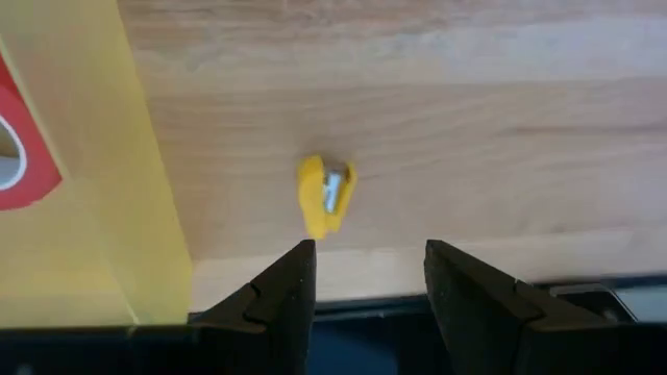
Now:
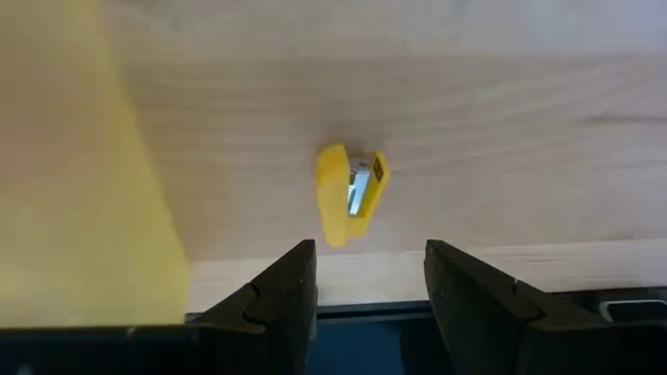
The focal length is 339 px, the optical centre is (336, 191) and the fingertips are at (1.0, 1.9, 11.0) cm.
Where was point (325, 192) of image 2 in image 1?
[306, 191]
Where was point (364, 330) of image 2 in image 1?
[348, 326]
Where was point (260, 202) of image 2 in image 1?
[253, 205]
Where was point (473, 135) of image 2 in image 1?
[424, 145]
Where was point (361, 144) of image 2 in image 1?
[334, 154]
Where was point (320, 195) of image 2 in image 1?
[302, 196]
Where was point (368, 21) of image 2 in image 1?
[337, 61]
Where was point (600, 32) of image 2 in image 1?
[513, 65]
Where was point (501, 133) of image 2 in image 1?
[446, 143]
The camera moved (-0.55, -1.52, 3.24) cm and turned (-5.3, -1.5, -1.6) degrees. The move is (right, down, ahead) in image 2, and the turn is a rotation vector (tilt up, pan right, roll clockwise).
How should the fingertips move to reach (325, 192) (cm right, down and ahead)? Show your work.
In image 1: (306, 191)
Lens distortion: small
Without the rotation = (306, 191) rotated by (5.3, 1.5, 1.6) degrees = (315, 159)
Disparity in y = 159 - 192 = -33 px
Pixels from centre = 159 - 191 = -32 px
Depth = (focal length · move down - pixels from centre · move ahead) / disparity = (339 · (-1.52) - (-32) · 3.24) / (-33) = (-515.28 - (-103.68)) / (-33) = -411.6 / (-33) = 12.5 cm
Right of the camera = (x - centre x) · depth / focal length = (325 - 336) · 12.5 / 339 = -0.4 cm
Down from the camera = (y - centre y) · depth / focal length = (192 - 191) · 12.5 / 339 = 0.0 cm
Offset = (right, down, depth) - fingertips = (-0.4, 0.0, 12.5) - (1.0, 1.9, 11.0) = (-1.4, -1.9, 1.5) cm
Between the fingers? no
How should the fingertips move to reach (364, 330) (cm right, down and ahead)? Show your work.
In image 1: (348, 326)
Lens distortion: small
Without the rotation = (348, 326) rotated by (5.3, 1.5, 1.6) degrees = (353, 291)
Disparity in y = 291 - 330 = -39 px
Pixels from centre = 291 - 191 = 100 px
Depth = (focal length · move down - pixels from centre · move ahead) / disparity = (339 · (-1.52) - 100 · 3.24) / (-39) = (-515.28 - 324) / (-39) = -839.28 / (-39) = 21.5 cm
Right of the camera = (x - centre x) · depth / focal length = (364 - 336) · 21.5 / 339 = 1.8 cm
Down from the camera = (y - centre y) · depth / focal length = (330 - 191) · 21.5 / 339 = 8.8 cm
Offset = (right, down, depth) - fingertips = (1.8, 8.8, 21.5) - (1.0, 1.9, 11.0) = (0.8, 6.9, 10.5) cm
Between the fingers? no
